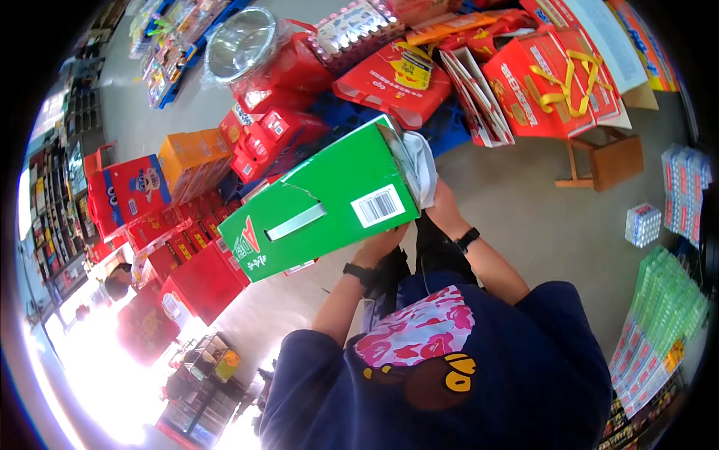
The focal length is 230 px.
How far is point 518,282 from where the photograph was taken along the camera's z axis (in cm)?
35.6

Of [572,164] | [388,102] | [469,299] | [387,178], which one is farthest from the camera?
[572,164]

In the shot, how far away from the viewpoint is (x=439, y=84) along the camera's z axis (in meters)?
0.712

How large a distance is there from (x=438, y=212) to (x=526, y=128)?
0.521 meters

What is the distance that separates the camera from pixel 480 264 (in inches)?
15.92

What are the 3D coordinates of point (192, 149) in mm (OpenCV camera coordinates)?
(-781, -412, 752)

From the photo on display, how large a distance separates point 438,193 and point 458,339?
30.2cm

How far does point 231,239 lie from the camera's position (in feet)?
1.174

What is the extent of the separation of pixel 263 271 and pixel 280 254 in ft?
0.192

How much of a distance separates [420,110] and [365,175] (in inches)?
20.28

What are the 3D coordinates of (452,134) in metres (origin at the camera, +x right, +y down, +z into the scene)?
(0.390, -0.483, 0.916)

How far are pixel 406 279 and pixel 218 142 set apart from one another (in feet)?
3.697

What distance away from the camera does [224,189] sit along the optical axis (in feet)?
4.343

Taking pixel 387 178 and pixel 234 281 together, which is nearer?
pixel 387 178

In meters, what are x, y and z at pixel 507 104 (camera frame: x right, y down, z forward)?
(0.484, -0.470, 0.581)

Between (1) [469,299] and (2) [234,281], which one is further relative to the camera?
(2) [234,281]

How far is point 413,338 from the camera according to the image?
0.250m

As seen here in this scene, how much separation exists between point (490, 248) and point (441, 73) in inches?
30.43

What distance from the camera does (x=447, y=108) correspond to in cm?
87.8

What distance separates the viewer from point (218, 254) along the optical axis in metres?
0.685

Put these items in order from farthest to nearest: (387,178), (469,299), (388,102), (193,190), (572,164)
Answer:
(193,190) → (572,164) → (388,102) → (469,299) → (387,178)

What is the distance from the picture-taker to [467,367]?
18.5cm
